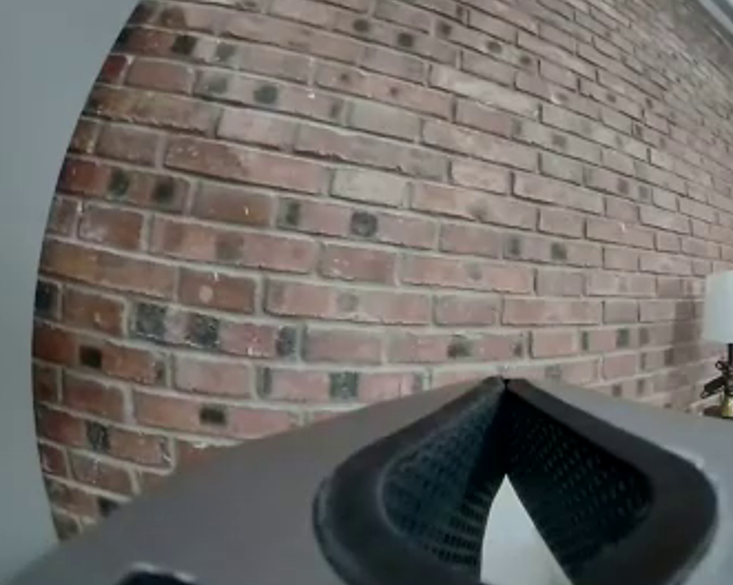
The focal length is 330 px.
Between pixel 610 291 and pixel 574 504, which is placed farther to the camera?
pixel 610 291

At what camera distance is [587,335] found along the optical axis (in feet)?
1.80

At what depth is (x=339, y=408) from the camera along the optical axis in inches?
19.49

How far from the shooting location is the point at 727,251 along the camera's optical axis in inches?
24.38

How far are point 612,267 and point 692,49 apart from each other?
3.392ft

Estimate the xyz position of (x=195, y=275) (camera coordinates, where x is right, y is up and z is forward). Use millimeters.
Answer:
(-230, 16, 470)

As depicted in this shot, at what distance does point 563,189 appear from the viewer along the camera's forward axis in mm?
536

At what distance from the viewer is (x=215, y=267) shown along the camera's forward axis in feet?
1.55

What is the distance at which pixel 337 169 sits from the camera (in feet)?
1.60

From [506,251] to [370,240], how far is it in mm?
225

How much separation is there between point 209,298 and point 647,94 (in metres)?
1.07

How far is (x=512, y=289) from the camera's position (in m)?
0.53

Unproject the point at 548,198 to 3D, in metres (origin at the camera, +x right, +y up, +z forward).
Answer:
(0.325, 0.168, 0.532)

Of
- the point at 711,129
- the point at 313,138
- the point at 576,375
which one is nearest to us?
the point at 313,138

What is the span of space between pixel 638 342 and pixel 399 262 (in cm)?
54.9

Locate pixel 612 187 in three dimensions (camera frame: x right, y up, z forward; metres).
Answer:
(0.510, 0.212, 0.552)

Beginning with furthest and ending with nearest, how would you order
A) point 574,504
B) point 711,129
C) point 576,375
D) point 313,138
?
point 711,129 > point 576,375 > point 313,138 > point 574,504

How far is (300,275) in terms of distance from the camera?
1.598 feet

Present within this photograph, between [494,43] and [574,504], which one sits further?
[494,43]

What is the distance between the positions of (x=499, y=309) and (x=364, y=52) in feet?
1.60

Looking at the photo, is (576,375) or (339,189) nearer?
(339,189)

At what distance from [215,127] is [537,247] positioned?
0.55m

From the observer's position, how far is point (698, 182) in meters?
0.60
